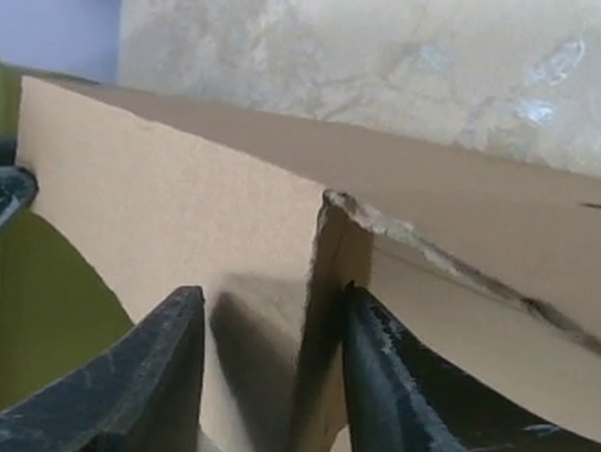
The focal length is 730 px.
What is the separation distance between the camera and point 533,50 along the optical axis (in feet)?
1.01

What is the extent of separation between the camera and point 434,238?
4.54 inches

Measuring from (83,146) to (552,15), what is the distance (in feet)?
0.64

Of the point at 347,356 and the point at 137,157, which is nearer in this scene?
the point at 347,356

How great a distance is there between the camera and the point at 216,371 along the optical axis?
15.1 cm

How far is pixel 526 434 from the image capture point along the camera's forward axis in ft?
0.25

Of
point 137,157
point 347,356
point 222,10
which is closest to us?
point 347,356

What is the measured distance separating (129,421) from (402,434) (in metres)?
0.03

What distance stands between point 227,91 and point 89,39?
1.065ft

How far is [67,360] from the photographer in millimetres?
489

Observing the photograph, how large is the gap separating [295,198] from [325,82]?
318 millimetres

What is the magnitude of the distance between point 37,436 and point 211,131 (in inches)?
4.53

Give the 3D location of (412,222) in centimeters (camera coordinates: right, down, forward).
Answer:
(1.8, -0.1, 12.1)

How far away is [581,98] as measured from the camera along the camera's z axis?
11.31 inches

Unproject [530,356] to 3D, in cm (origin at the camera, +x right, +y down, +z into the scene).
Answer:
(9.3, 5.3, 29.7)

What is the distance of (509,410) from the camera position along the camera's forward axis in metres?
0.09

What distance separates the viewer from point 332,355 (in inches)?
5.42

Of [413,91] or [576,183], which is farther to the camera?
[413,91]

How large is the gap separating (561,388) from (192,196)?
0.19 m

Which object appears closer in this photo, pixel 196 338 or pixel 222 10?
pixel 196 338

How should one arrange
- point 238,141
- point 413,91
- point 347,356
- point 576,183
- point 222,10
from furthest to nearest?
point 222,10 > point 413,91 > point 576,183 > point 238,141 > point 347,356

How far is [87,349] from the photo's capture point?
498mm

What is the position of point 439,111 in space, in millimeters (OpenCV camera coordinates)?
(67, -56, 355)
